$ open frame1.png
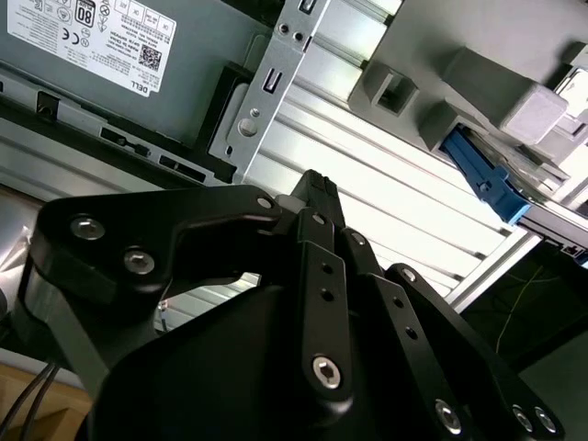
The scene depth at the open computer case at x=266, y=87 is 17 cm.
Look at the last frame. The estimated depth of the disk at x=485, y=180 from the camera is 24 cm.
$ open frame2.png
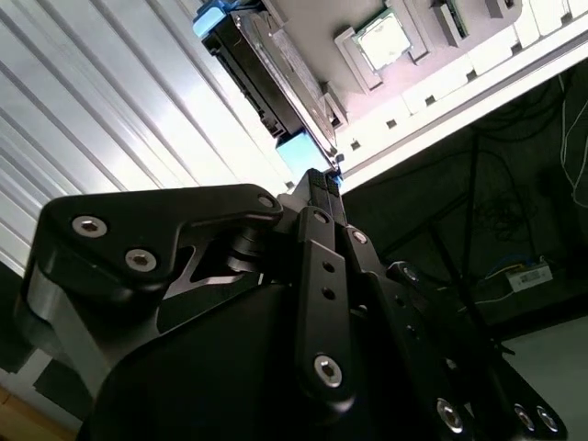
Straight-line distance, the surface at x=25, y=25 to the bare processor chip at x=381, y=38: 32 cm.
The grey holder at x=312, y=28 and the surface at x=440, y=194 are 109 cm apart.
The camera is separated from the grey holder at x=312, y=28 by 30 cm.
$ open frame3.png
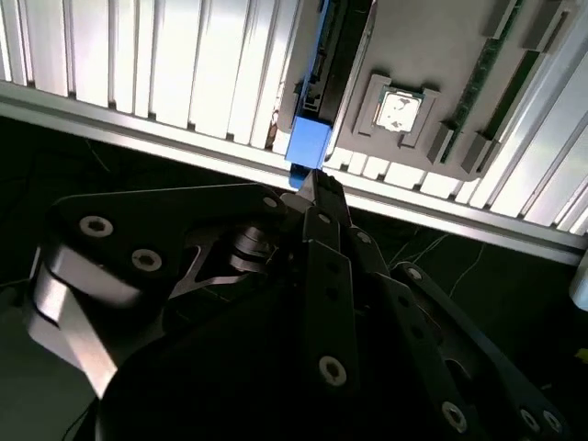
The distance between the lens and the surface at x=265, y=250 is 11 cm.
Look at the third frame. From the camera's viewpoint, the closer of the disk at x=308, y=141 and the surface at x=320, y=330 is the surface at x=320, y=330.
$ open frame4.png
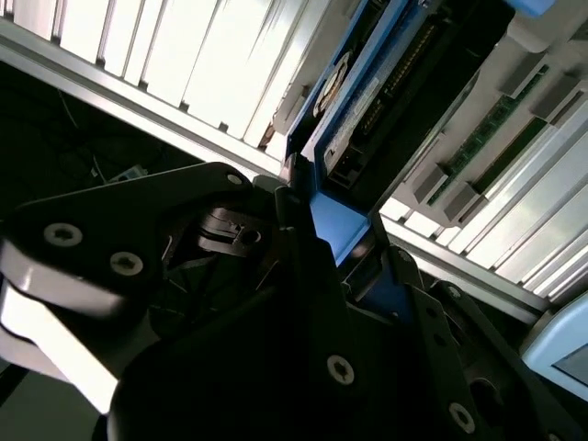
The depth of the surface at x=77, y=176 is 129 cm.
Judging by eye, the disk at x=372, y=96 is 13 cm from the camera.
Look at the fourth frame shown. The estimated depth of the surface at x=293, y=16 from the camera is 29 cm.
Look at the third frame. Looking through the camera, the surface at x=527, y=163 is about 36 cm away.
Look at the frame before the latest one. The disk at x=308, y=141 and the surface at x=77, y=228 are 14 cm apart.
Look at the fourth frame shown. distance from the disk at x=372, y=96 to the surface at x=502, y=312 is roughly 40 cm
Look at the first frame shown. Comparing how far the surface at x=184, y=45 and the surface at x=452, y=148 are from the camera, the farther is the surface at x=452, y=148.
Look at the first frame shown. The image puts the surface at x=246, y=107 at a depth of 18 cm.
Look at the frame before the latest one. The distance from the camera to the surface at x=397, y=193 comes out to 39 cm.
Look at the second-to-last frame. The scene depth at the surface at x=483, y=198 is 38 cm.
